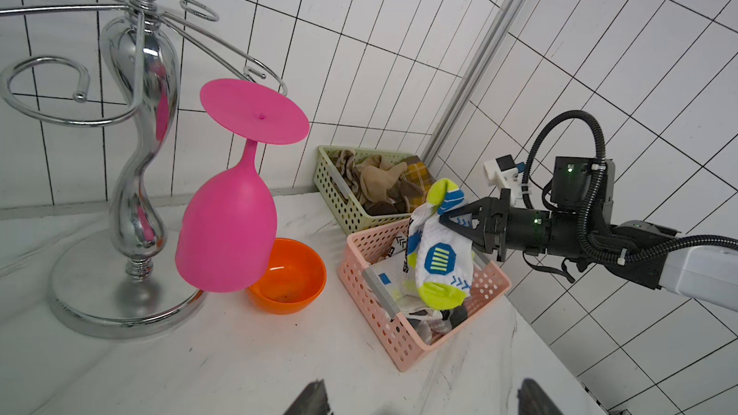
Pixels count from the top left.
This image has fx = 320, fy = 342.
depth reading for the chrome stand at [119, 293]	35.3 cm
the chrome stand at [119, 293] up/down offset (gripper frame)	14.6 cm down
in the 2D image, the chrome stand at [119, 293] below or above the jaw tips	above
